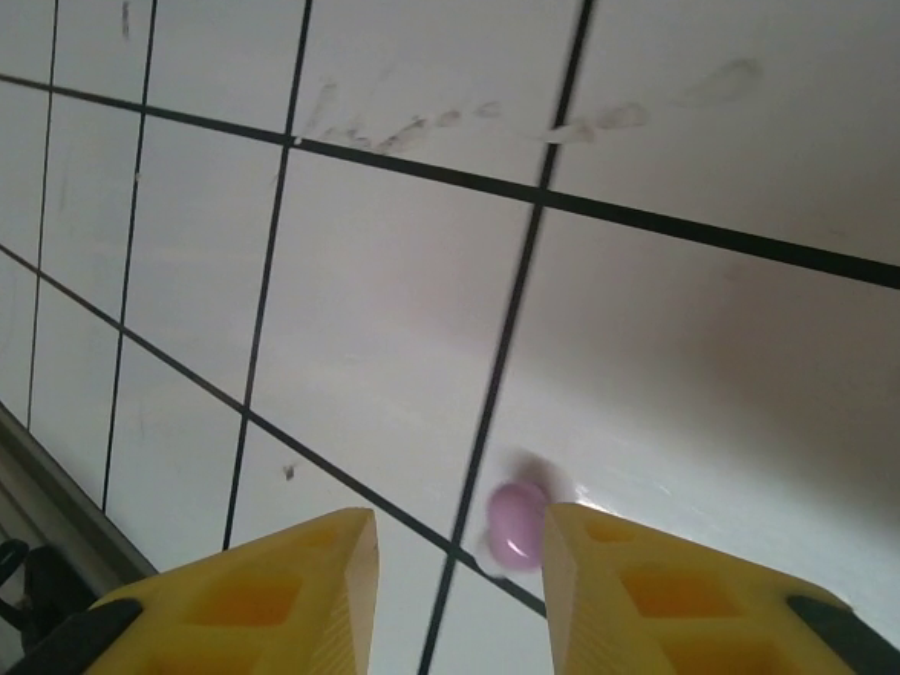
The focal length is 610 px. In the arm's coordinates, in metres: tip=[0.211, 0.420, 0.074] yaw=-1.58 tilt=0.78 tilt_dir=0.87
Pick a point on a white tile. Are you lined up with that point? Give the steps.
White tile: at (394, 265)
Where the gripper would land if lowered vertically: (615, 459)
Offset right in the image ≈ -0.065 m
Offset up in the image ≈ 0.049 m
Image right, in the arm's axes = (cos(yaw), sin(yaw)) = (cos(-1.58), sin(-1.58)) = (-0.009, -1.000)
Image up, in the arm's axes = (-sin(yaw), cos(yaw)) = (1.000, -0.009)
Move = offset right × image right + offset up × image up = -0.065 × (-0.009, -1.000) + 0.049 × (1.000, -0.009) = (0.050, 0.065) m
Goal = tip + move = (0.211, 0.420) + (0.050, 0.065) = (0.261, 0.485) m
Distance to move = √(0.050² + 0.065²) = 0.082 m
Lined up (within 0.02 m)? 0.082 ≥ 0.02, so no
